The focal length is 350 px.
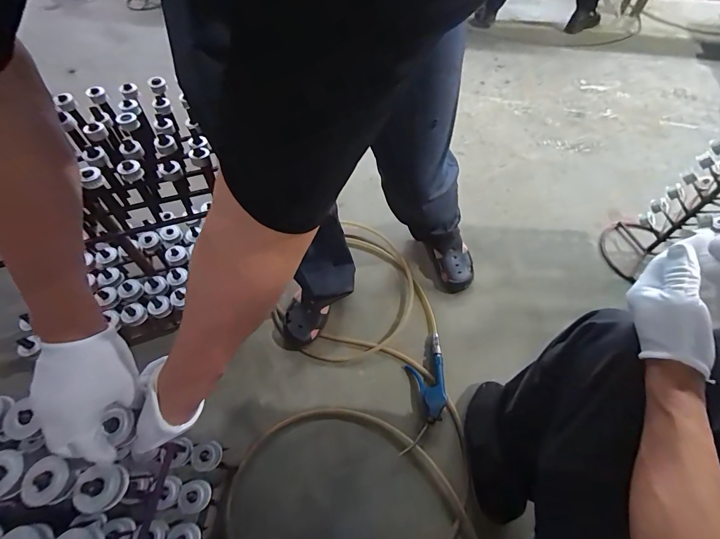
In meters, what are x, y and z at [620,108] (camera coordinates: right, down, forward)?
(1.052, -0.653, 1.430)

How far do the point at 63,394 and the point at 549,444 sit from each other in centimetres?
51.9

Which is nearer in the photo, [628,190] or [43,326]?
[43,326]

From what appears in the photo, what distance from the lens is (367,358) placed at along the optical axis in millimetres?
833

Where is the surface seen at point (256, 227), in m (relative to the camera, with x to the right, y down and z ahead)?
(-0.074, -0.030, 0.251)

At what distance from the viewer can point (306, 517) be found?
65.0 centimetres

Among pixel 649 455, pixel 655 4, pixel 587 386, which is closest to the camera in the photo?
pixel 649 455

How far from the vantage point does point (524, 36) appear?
1765 millimetres

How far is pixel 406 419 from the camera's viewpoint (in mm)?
756

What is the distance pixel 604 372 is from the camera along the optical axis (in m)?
0.399

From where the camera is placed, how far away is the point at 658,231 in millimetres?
944

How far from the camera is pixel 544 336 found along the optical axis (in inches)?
34.73

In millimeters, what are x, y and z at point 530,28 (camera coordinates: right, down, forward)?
(851, -1200, 1761)

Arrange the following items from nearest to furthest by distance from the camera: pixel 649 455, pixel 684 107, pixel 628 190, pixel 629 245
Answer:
pixel 649 455
pixel 629 245
pixel 628 190
pixel 684 107

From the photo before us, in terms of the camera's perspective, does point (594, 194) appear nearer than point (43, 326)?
No

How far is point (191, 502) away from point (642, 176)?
59.70 inches

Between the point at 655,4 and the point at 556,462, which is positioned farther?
the point at 655,4

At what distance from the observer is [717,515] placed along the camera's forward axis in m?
0.282

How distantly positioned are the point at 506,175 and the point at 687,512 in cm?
110.5

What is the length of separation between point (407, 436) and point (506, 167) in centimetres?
97.3

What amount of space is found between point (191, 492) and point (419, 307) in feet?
1.989

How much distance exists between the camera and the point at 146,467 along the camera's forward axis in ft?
1.927

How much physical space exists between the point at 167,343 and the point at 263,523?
46.2 cm
